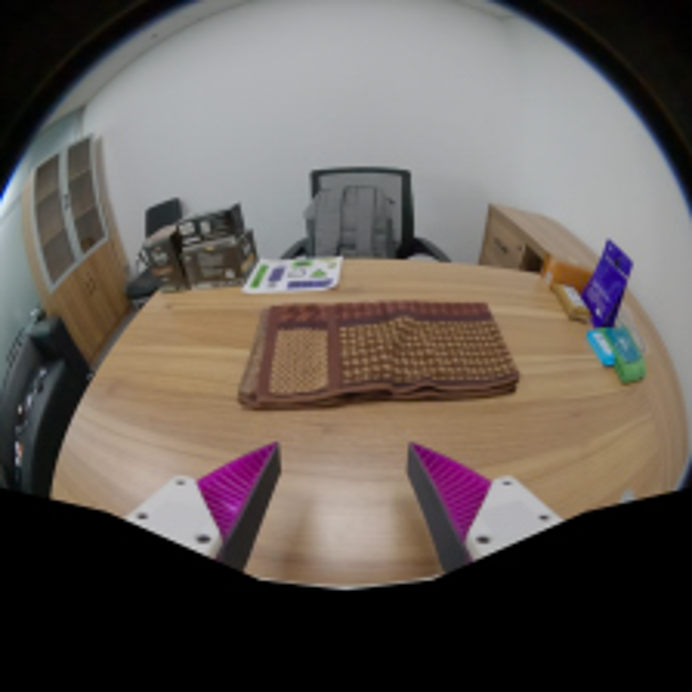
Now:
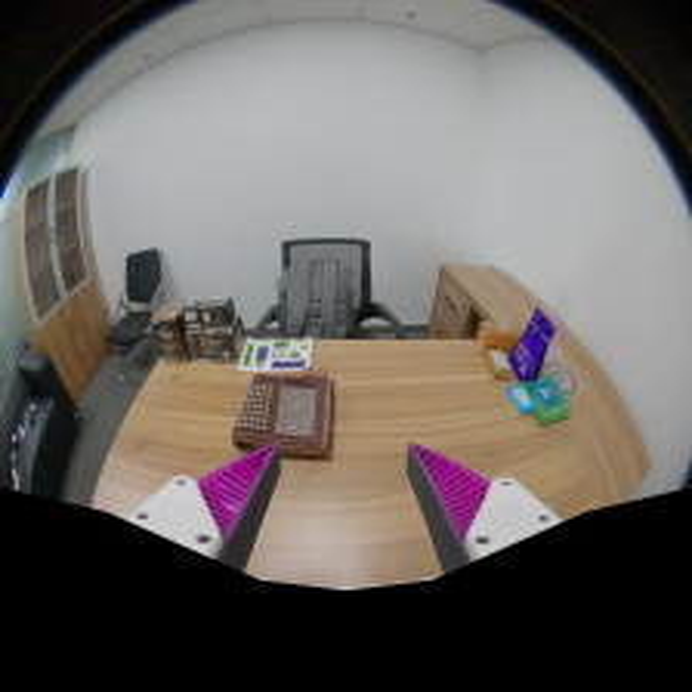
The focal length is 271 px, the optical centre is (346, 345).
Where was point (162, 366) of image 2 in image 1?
[157, 297]
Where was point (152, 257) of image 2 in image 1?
[173, 208]
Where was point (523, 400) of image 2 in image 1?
[605, 347]
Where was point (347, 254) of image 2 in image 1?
[385, 183]
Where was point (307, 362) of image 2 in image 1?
[334, 281]
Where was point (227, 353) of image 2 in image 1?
[231, 273]
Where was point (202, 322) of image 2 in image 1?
[200, 235]
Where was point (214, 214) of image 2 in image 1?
[238, 158]
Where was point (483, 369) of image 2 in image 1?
[555, 306]
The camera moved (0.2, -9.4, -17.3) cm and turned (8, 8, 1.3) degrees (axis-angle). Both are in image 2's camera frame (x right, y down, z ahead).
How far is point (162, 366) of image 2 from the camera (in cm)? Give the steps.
Match in image 1: (157, 297)
Lens distortion: too large to triangulate
Estimated depth ≈ 64.1 cm
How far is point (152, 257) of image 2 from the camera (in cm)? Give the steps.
Match in image 1: (173, 208)
Lens distortion: too large to triangulate
Estimated depth ≈ 146.1 cm
